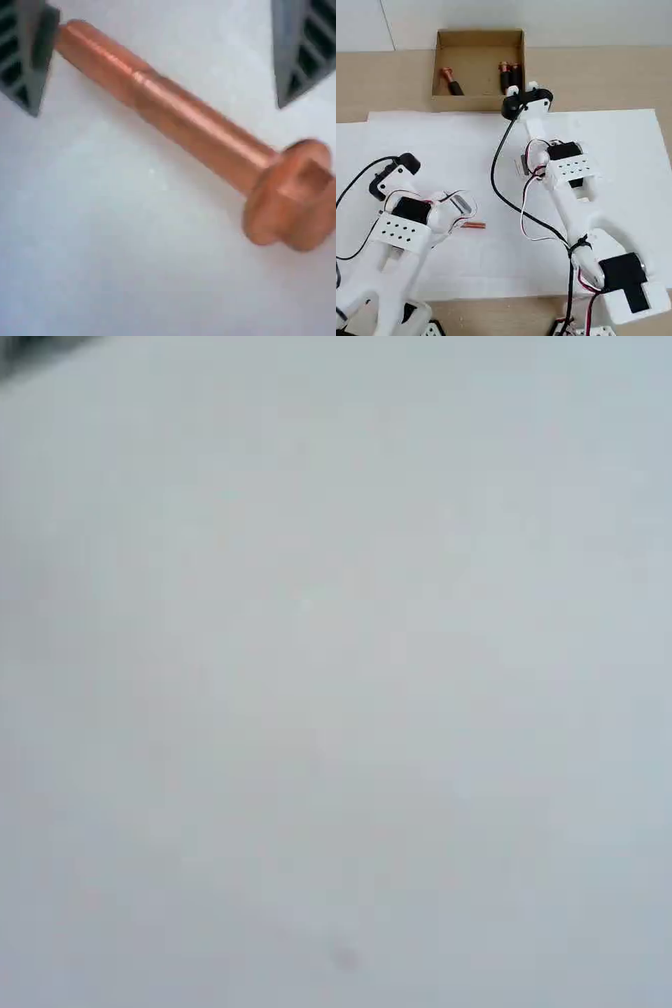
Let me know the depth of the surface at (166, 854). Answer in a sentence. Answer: The scene depth at the surface at (166, 854) is 7.0 in.
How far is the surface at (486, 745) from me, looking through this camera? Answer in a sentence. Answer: Along the camera's viewing axis, the surface at (486, 745) is 7.2 in out.
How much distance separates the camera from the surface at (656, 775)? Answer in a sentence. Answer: In this image, the depth of the surface at (656, 775) is roughly 7.3 in.
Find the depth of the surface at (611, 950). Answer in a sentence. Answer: The surface at (611, 950) has a depth from the camera of 7.3 in.
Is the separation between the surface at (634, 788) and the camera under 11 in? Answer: yes
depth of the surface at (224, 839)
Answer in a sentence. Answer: The camera is separated from the surface at (224, 839) by 7.1 in.
